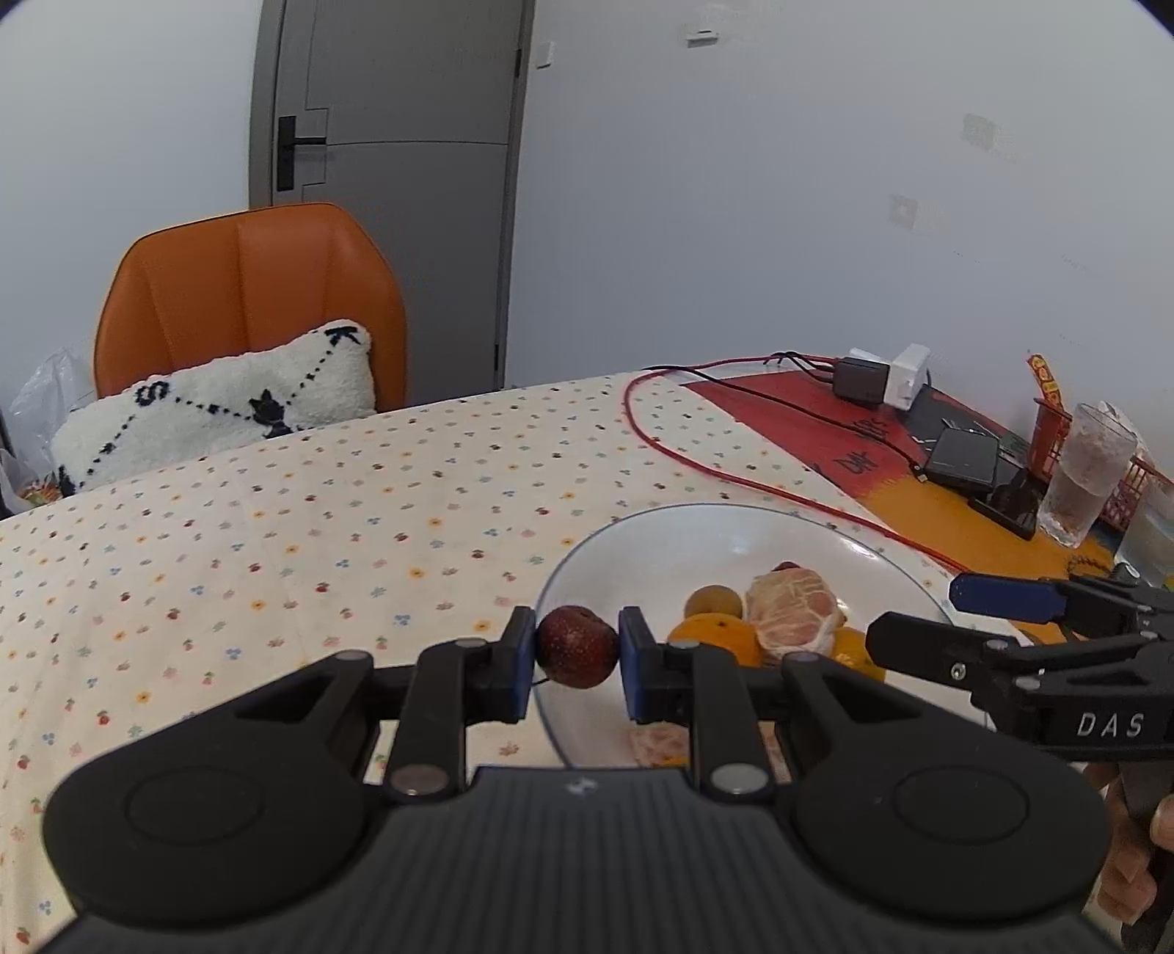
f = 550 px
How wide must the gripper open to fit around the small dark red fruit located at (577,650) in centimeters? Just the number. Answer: 2.1
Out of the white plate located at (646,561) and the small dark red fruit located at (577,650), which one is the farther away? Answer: white plate
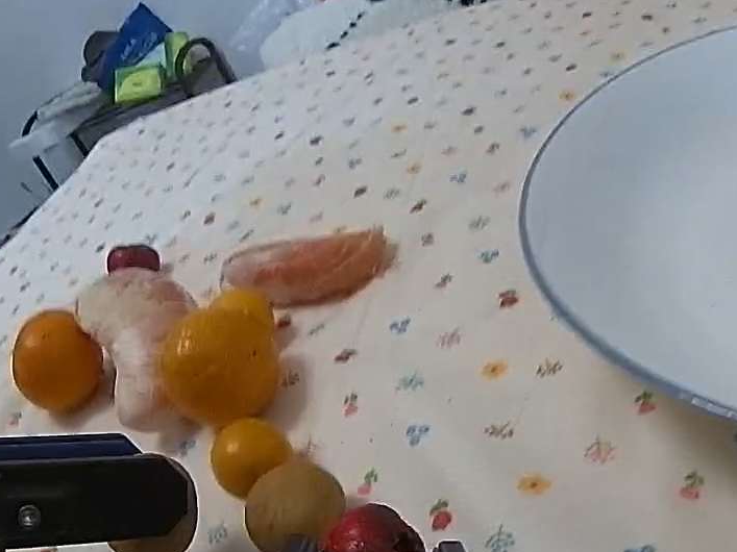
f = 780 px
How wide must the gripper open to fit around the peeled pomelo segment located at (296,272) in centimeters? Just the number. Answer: 2.5
